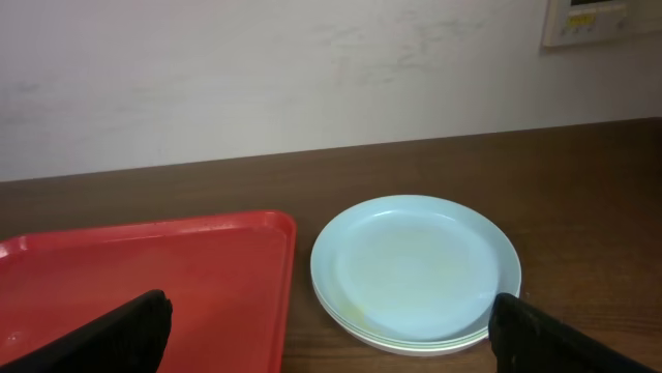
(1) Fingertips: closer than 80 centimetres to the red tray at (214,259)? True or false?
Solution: true
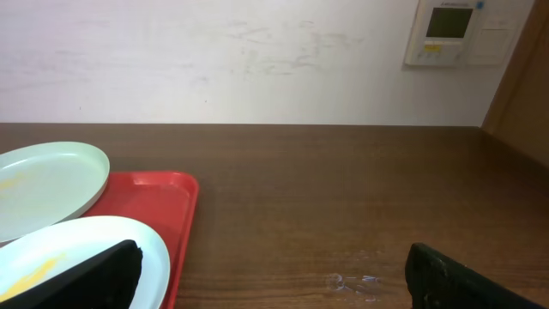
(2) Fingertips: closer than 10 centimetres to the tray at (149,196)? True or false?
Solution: false
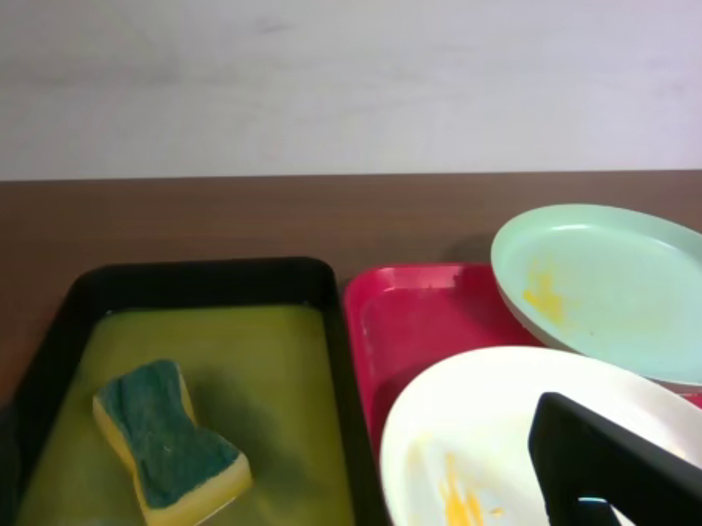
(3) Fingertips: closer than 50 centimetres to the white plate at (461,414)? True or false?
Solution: true
